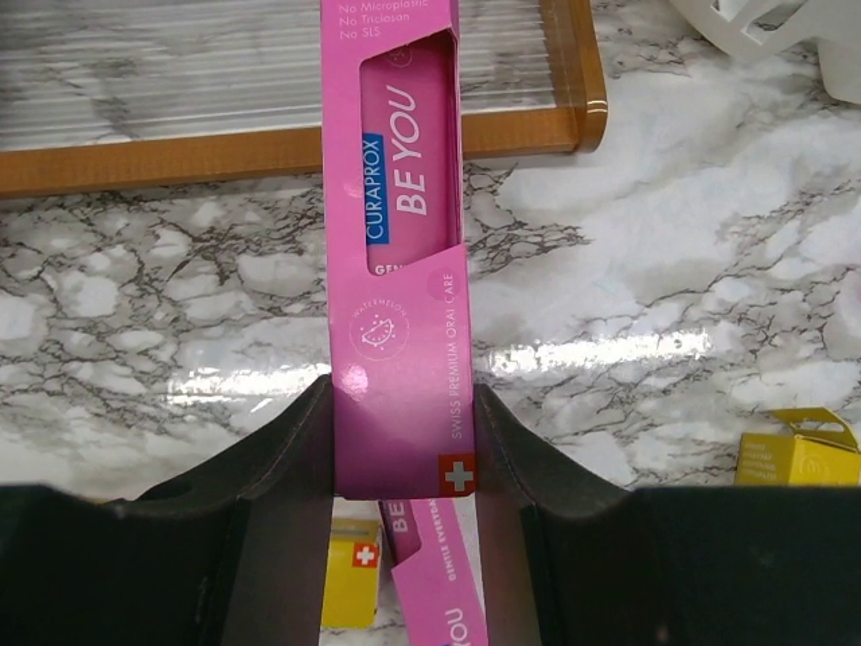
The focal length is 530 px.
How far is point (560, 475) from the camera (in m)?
0.082
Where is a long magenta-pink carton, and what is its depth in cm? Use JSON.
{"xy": [398, 296], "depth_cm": 13.5}
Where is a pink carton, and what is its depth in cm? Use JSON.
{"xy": [444, 615], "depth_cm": 21.6}
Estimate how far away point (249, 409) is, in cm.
26.0
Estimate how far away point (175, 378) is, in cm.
26.0
